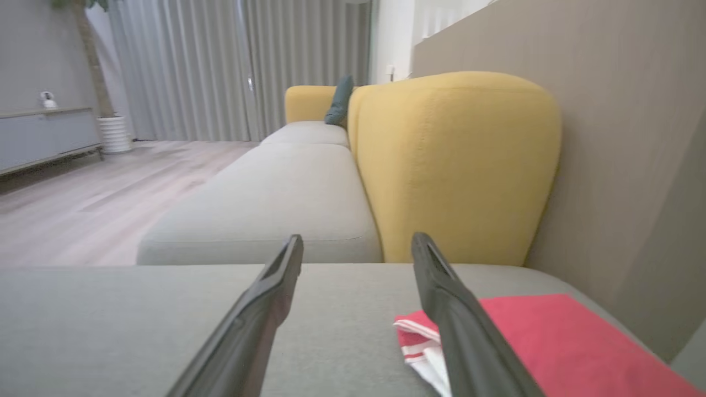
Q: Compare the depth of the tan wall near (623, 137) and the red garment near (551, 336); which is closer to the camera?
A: the red garment
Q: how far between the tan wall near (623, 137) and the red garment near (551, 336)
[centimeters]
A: 36.8 centimeters
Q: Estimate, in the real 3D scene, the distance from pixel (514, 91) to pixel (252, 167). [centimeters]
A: 85.6 centimeters
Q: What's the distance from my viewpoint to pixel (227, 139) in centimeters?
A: 360.7 centimeters
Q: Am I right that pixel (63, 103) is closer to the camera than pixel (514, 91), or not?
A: nope
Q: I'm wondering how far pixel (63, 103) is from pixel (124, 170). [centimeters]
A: 92.7 centimeters
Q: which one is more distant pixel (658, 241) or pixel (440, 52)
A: pixel (440, 52)
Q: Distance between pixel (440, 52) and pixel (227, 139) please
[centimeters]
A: 321.2 centimeters
